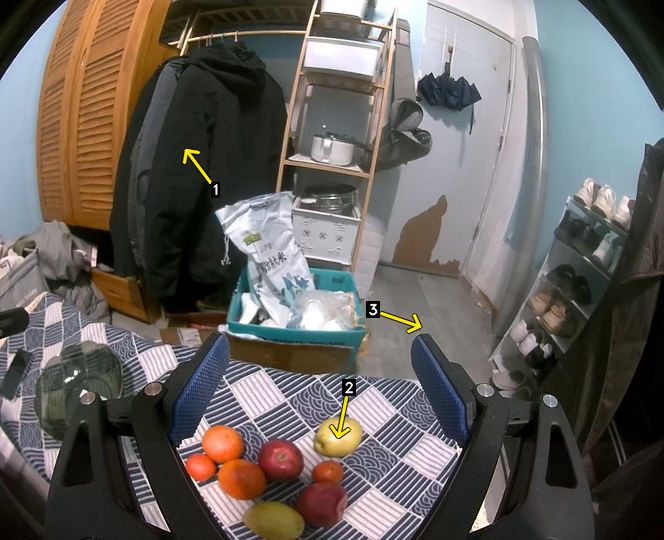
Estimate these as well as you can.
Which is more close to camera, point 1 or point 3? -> Point 1.
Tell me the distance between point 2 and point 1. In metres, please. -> 0.704 meters.
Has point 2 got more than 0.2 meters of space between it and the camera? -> Yes.
